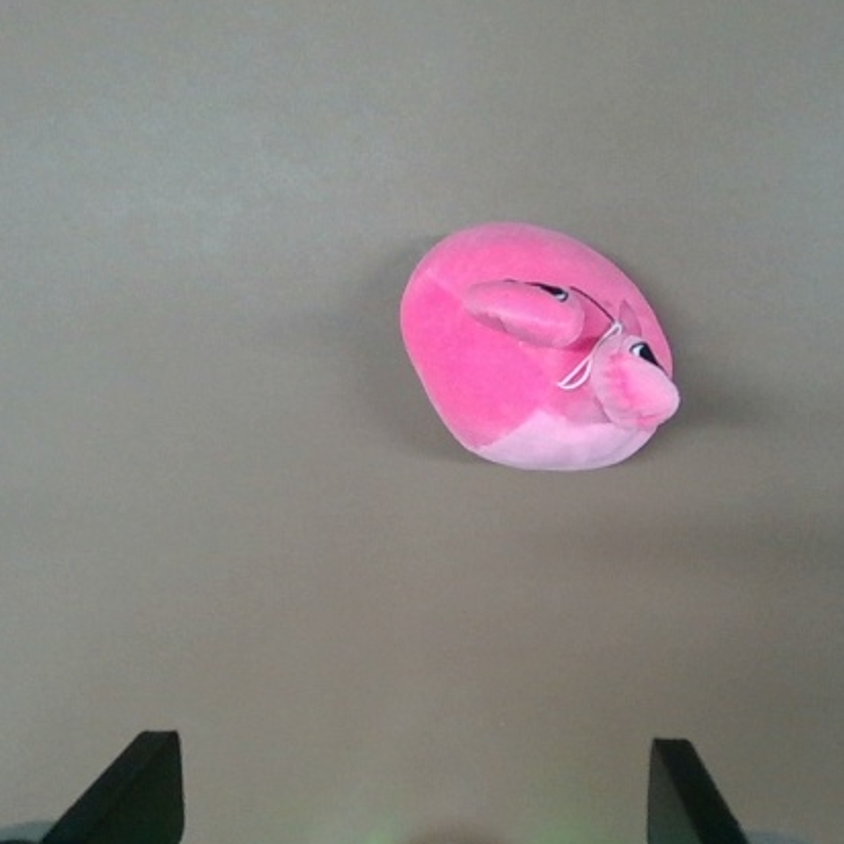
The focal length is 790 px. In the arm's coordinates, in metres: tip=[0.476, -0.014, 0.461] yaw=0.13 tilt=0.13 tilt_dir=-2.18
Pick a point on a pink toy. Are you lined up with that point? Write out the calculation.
Pink toy: pixel (536, 348)
Where the gripper would land: (503, 465)
Gap right in the image ≈ 0.025 m
Gap up in the image ≈ 0.086 m
Image right, in the arm's axes = (cos(yaw), sin(yaw)) = (cos(0.13), sin(0.13)) = (0.992, 0.130)
Image up, in the arm's axes = (-sin(yaw), cos(yaw)) = (-0.130, 0.992)
Move = gap right × image right + gap up × image up = 0.025 × (0.992, 0.130) + 0.086 × (-0.130, 0.992) = (0.014, 0.089) m
Target = tip + move = (0.476, -0.014) + (0.014, 0.089) = (0.490, 0.075) m
Length of the move = √(0.014² + 0.089²) = 0.090 m
Lined up (within 0.02 m)? 0.090 ≥ 0.02, so no
